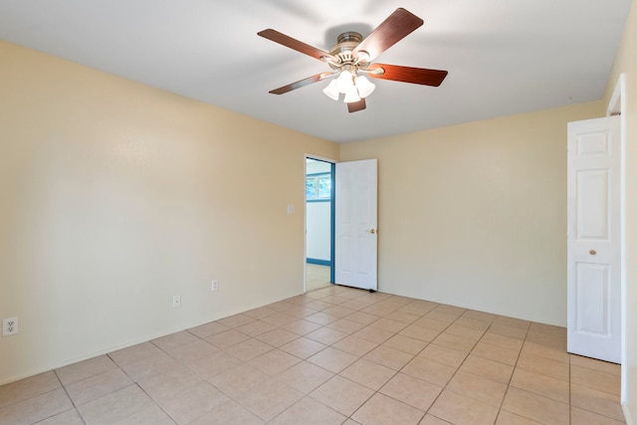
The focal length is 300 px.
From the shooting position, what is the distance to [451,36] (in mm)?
2010

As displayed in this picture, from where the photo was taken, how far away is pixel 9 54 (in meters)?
2.16

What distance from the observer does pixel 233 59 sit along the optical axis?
233 cm

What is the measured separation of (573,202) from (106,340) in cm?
419

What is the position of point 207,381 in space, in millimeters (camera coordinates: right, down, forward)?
(-798, 1216, 2186)

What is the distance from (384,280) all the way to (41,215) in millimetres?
3992

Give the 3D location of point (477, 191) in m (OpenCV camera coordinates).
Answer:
(1.99, -0.26, 3.81)

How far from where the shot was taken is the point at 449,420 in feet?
5.89

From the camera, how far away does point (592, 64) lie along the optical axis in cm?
237

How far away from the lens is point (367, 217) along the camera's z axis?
469 cm

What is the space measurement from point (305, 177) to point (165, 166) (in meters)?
2.01

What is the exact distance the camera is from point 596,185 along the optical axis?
2518 mm

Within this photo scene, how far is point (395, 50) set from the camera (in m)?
2.18

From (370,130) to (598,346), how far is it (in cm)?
328

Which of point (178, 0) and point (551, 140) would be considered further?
point (551, 140)

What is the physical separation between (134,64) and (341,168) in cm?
319

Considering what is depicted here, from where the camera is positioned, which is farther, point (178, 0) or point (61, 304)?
point (61, 304)

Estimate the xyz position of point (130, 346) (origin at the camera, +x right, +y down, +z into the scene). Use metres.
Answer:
(-1.68, 1.20, 2.73)

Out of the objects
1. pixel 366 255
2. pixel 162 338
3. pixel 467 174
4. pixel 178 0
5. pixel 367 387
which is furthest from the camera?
pixel 366 255

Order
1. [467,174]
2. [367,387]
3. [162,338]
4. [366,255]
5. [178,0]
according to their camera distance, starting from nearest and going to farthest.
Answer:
[178,0] → [367,387] → [162,338] → [467,174] → [366,255]

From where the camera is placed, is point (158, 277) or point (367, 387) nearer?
point (367, 387)

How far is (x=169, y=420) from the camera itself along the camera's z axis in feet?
5.84

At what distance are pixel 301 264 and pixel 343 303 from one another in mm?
834
